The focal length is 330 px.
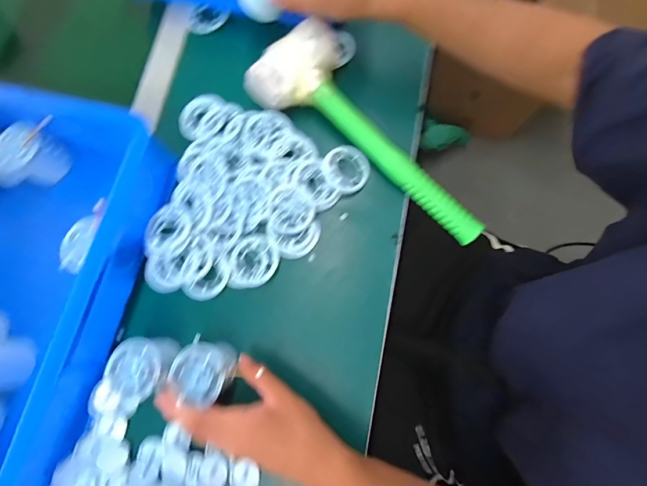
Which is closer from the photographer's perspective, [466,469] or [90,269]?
[90,269]

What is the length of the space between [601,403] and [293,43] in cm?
47.2

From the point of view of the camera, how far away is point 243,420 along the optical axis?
0.959 ft

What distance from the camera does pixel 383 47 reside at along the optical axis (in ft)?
1.458

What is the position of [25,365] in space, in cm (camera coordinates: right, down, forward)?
(-34.5, 14.2, 38.1)

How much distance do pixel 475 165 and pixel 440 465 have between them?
1.003 metres

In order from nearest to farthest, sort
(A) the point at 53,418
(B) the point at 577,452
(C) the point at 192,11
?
(B) the point at 577,452 < (A) the point at 53,418 < (C) the point at 192,11

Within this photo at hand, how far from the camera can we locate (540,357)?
337 mm

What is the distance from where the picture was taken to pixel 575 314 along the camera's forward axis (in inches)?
11.71

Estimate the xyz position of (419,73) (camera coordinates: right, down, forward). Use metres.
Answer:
(0.130, -0.229, 0.444)

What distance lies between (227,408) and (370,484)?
0.148 meters

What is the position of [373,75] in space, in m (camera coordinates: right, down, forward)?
(0.073, -0.242, 0.474)

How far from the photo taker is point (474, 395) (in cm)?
44.0

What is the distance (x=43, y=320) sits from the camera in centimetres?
42.1

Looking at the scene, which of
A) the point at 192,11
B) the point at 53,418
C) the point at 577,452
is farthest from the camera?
the point at 192,11

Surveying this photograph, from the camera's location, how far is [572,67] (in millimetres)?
329

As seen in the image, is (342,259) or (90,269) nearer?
(90,269)

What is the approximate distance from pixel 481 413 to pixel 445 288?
170mm

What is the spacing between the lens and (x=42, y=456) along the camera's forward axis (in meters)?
0.328

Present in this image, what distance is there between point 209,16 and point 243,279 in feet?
1.255

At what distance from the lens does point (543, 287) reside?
33.7cm

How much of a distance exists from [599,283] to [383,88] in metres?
0.361

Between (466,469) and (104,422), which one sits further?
(466,469)
